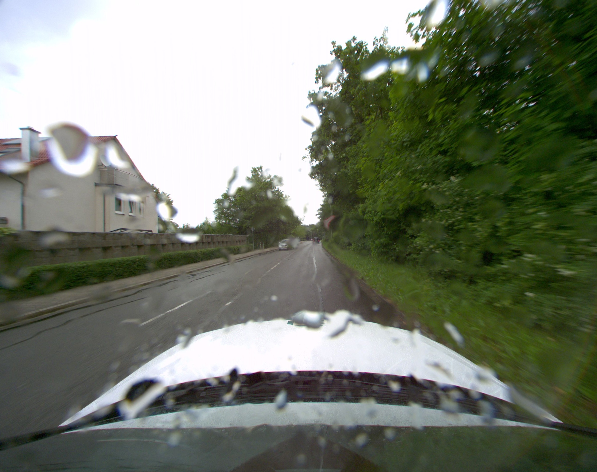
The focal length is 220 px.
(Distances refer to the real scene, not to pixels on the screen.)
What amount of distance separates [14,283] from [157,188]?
42601 mm

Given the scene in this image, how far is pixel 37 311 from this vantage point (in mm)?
5305

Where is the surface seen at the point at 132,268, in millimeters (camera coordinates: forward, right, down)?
(10309, -7872, 1550)

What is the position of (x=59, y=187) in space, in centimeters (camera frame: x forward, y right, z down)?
(1364, -1482, -282)

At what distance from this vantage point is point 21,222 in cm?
1210

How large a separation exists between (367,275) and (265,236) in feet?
104

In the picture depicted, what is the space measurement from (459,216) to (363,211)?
16.5ft

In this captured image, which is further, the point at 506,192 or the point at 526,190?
the point at 506,192

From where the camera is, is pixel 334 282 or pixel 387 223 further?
pixel 387 223

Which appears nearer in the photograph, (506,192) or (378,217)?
(506,192)

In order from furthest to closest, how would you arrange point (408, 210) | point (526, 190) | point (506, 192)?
point (408, 210), point (506, 192), point (526, 190)

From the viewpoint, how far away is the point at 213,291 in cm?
654

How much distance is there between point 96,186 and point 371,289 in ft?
65.3

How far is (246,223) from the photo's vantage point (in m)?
37.9

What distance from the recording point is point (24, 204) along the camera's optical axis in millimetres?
11980

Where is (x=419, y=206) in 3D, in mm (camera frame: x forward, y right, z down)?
(6038, 3161, -748)

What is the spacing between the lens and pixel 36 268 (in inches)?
276

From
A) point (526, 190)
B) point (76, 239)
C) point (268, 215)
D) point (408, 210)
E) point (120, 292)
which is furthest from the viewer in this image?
point (268, 215)

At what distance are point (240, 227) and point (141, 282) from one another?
34.8 metres

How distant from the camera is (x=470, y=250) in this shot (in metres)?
4.13

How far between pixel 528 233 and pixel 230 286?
22.9 feet

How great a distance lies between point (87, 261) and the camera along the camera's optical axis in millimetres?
8718

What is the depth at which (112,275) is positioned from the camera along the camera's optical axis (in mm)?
9260
